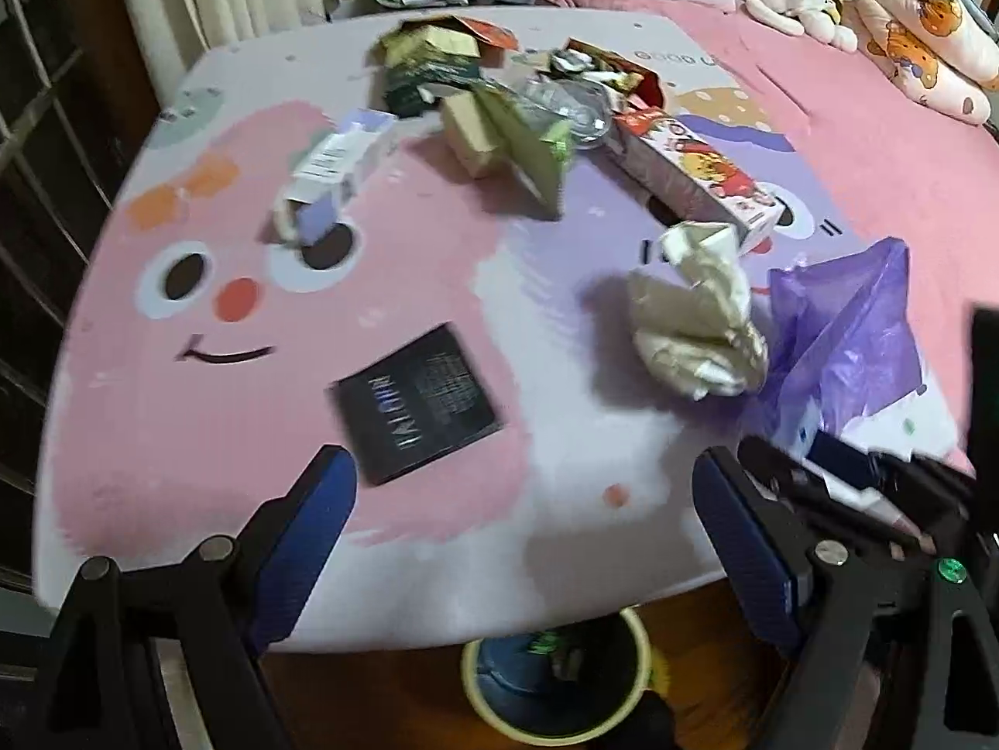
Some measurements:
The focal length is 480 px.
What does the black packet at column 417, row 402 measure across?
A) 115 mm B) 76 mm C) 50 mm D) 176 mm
B
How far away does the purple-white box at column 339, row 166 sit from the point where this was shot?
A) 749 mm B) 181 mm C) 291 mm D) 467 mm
C
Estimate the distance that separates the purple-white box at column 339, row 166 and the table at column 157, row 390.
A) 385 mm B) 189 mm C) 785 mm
B
